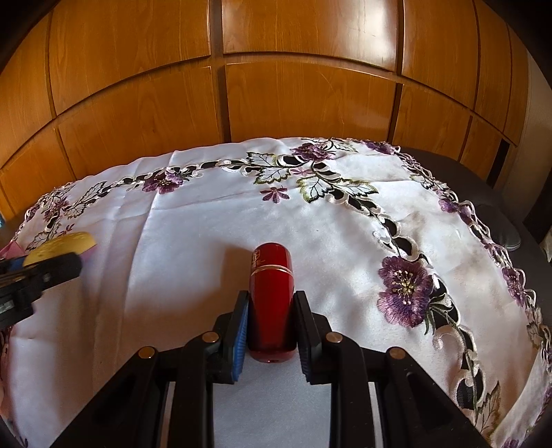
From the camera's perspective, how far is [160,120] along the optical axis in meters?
0.315

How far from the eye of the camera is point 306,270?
0.487ft

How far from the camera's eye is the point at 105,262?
0.144 metres

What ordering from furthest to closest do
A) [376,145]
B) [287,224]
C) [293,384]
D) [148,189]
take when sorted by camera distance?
[376,145] > [148,189] > [287,224] > [293,384]

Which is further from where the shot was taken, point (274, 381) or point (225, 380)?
point (274, 381)

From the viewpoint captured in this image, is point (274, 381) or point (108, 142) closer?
point (274, 381)

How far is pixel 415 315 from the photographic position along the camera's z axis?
0.114 meters

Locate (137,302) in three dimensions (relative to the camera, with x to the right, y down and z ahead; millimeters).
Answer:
(-93, 43, 121)

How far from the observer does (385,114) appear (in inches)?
14.81

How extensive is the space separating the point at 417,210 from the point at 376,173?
0.083 m

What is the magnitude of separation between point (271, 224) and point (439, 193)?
257 mm

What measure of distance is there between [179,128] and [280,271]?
1.204 ft

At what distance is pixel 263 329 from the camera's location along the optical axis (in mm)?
97

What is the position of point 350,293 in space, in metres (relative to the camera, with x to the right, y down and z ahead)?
(0.053, 0.035, 0.133)

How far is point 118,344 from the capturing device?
9.7cm

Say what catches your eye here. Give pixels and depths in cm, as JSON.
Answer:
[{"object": "red lipstick case", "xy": [272, 303], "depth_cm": 10.5}]

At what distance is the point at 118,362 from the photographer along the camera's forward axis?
88 millimetres

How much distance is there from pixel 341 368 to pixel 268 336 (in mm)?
42
